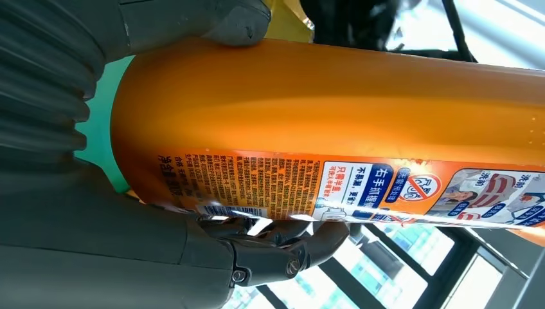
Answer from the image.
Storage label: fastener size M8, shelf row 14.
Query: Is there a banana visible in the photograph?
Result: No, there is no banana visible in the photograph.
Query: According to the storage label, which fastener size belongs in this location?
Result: The storage label specifies fastener size M8.
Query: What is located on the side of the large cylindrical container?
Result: A printed label.
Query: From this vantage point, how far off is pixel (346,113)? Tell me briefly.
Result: 3.8 in.
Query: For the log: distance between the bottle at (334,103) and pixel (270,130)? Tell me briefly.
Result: Best guess: 0.9 in.
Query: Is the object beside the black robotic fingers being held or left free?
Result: Being held.
